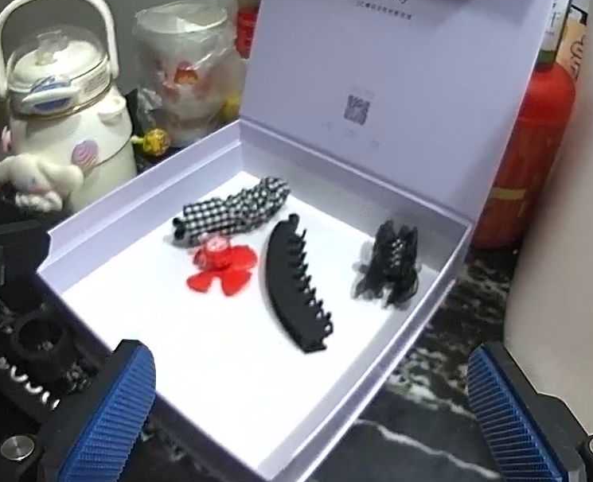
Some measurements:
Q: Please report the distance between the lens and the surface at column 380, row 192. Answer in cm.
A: I'd estimate 36.3 centimeters.
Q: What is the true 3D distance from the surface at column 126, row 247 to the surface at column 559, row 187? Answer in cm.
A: Roughly 32.4 centimeters in a straight line.
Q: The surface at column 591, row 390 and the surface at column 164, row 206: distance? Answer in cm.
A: That's roughly 33.7 centimeters.
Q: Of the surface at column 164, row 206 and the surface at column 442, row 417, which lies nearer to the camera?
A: the surface at column 442, row 417
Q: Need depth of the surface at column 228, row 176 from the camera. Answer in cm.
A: Around 44.3 centimeters.
